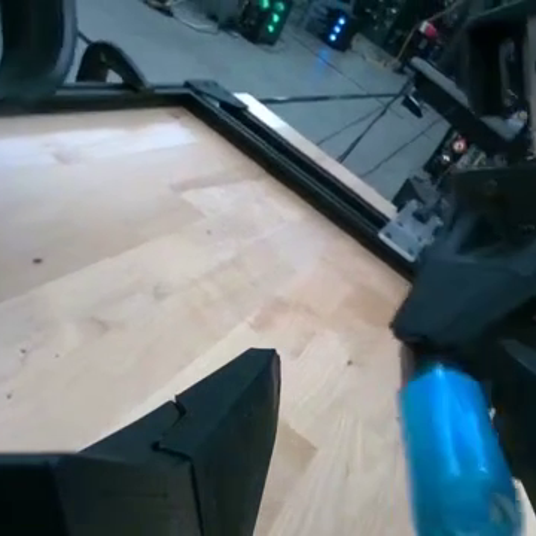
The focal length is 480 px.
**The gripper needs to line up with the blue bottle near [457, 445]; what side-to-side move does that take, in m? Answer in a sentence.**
I need to move sideways to line up with the blue bottle near [457, 445], and the move is 0.009 m to the right.

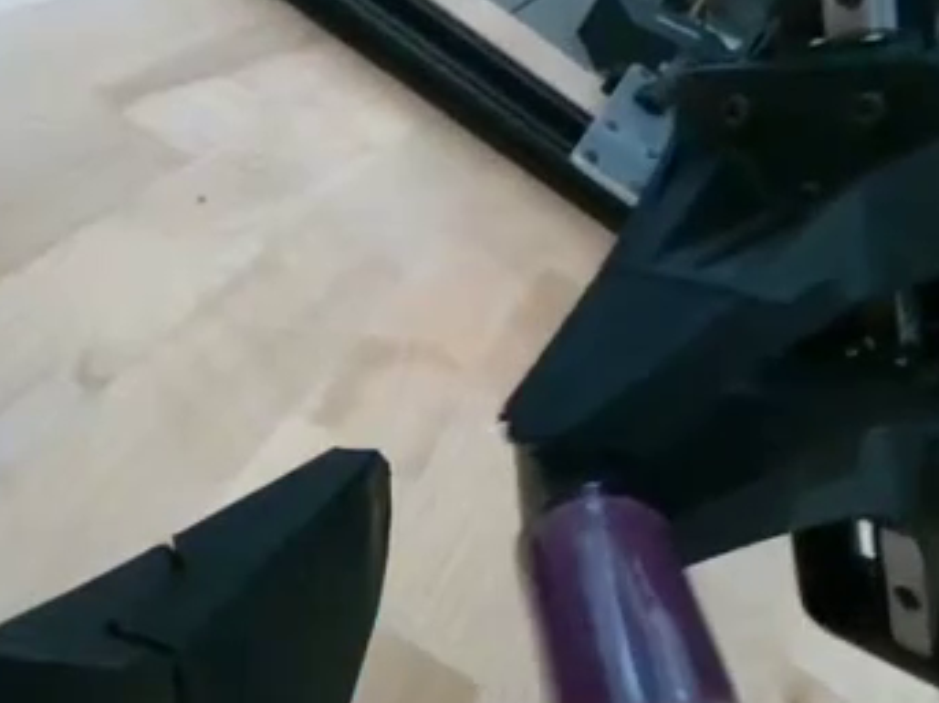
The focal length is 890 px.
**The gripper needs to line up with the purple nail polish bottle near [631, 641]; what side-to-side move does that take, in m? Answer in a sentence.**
I need to move sideways to line up with the purple nail polish bottle near [631, 641], and the move is 0.004 m to the left.

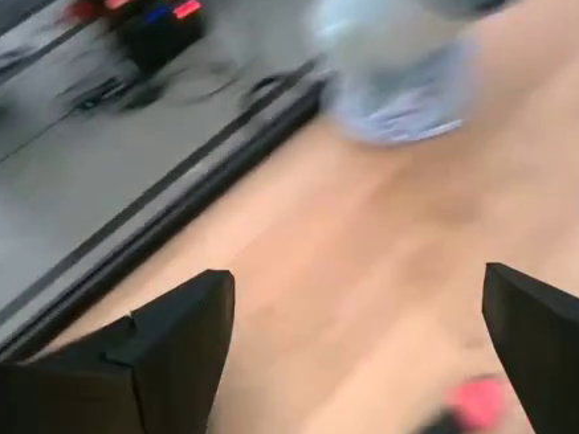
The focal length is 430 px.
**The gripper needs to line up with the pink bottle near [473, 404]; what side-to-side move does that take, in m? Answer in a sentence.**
I need to move sideways to line up with the pink bottle near [473, 404], and the move is 0.076 m to the right.

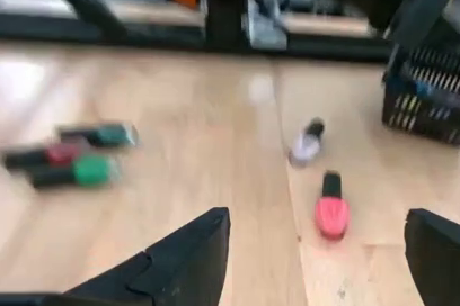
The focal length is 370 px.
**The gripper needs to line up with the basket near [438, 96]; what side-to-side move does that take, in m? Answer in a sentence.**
I need to move sideways to line up with the basket near [438, 96], and the move is 0.139 m to the right.

